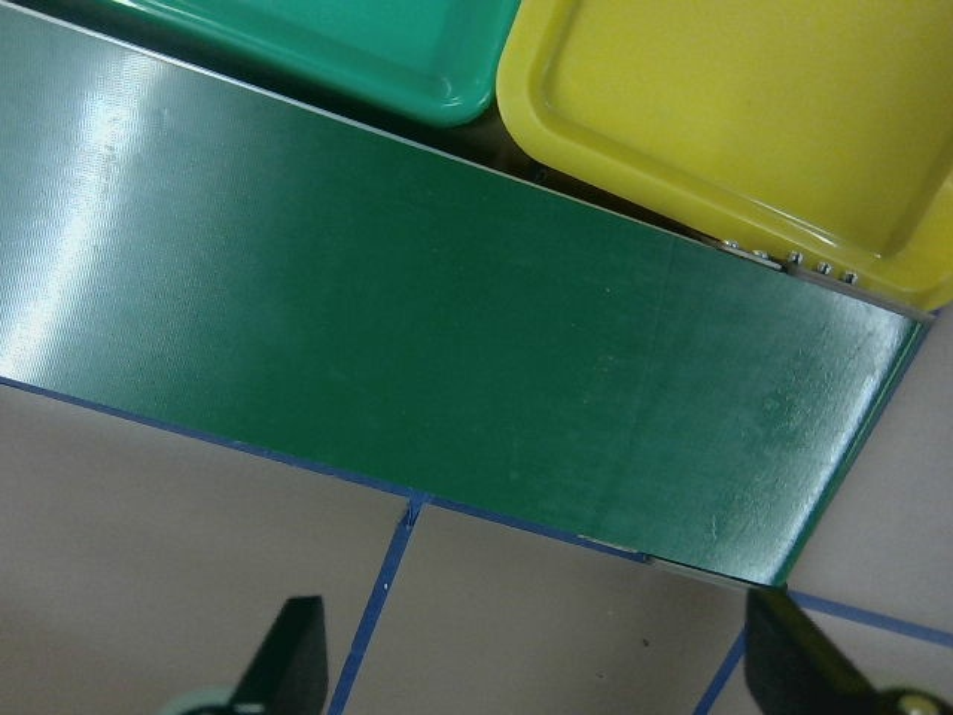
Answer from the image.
How far should the fingers shift up or down, in the wrist frame, to be in line with the yellow tray seen at (779, 125)? I need it in cm.
Answer:
15.3 up
Relative to the gripper, is the yellow tray seen at (779, 125) on the left? Return a boolean.
Answer:
False
How far should the end effector advance along its axis to be level with the yellow tray seen at (779, 125)? I need it in cm. Number only.
Answer:
20.7
